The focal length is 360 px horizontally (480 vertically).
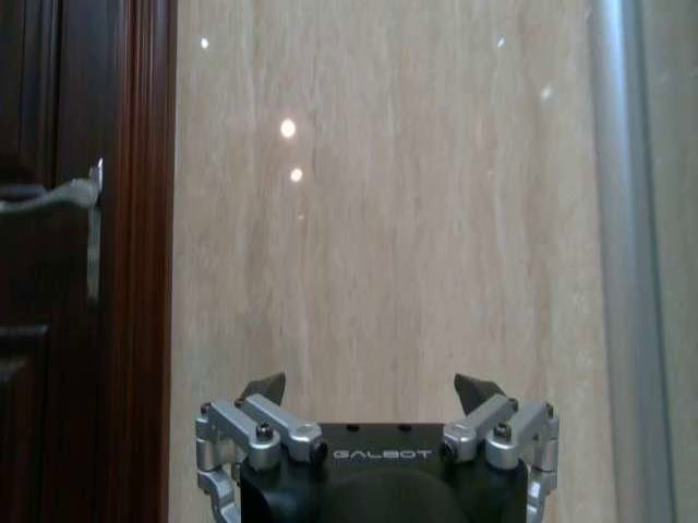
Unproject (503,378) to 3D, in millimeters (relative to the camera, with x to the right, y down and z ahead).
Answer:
(176, 97, 406)

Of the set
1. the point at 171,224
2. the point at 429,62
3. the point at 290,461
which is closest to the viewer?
the point at 290,461

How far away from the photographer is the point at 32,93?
0.46 m

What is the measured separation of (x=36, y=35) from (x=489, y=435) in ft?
2.11

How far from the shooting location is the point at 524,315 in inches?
16.33

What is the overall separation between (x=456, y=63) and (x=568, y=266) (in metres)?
0.23

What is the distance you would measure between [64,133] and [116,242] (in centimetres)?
21.5

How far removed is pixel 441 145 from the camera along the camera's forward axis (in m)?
0.42

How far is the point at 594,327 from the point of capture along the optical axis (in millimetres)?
425

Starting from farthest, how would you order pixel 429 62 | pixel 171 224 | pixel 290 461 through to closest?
pixel 429 62, pixel 171 224, pixel 290 461

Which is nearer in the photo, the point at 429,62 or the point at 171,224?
the point at 171,224

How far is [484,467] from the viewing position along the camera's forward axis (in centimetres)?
12.3

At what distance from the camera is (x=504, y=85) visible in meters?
0.43

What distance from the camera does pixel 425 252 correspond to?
0.41m

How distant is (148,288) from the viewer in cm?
34.2

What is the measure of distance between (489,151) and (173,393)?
0.41 meters

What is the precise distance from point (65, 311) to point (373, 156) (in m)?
0.42

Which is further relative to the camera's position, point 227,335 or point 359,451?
point 227,335

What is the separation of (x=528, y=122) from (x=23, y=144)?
0.65 metres

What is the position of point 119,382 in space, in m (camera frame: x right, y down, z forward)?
(-0.226, 0.084, 0.335)

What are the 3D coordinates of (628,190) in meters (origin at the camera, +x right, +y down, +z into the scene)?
(0.332, -0.071, 0.415)

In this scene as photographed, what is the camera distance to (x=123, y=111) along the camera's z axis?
0.36 metres

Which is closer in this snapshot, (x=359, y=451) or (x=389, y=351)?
(x=359, y=451)
